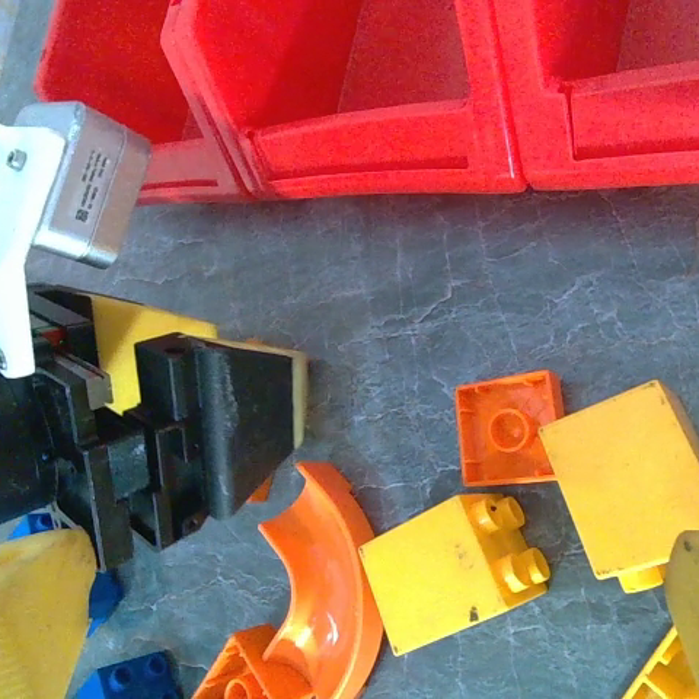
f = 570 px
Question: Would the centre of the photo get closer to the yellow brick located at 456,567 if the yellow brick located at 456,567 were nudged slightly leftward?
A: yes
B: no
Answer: A: yes

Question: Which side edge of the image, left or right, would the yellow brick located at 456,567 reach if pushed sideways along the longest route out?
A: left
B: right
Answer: A: left

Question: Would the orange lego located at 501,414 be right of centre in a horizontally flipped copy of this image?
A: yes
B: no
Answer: B: no

